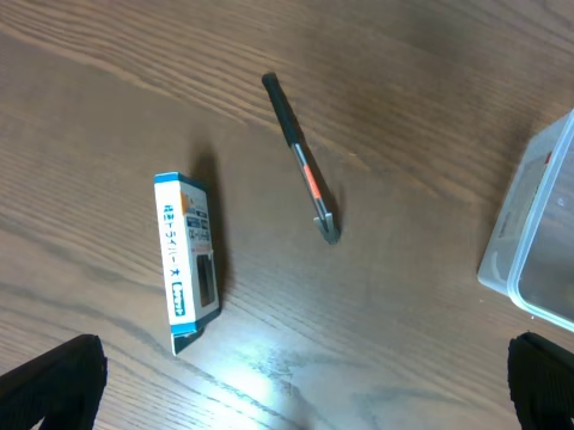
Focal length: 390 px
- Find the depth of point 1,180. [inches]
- Roughly 16.9 inches.
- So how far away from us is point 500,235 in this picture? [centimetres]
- I'd estimate 34.4 centimetres.
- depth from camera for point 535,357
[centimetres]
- Point 535,357 sits about 7.4 centimetres away.
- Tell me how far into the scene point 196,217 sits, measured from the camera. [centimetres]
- Roughly 35.9 centimetres.
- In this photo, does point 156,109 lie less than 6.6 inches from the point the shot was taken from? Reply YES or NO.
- NO
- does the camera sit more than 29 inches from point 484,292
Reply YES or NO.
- NO
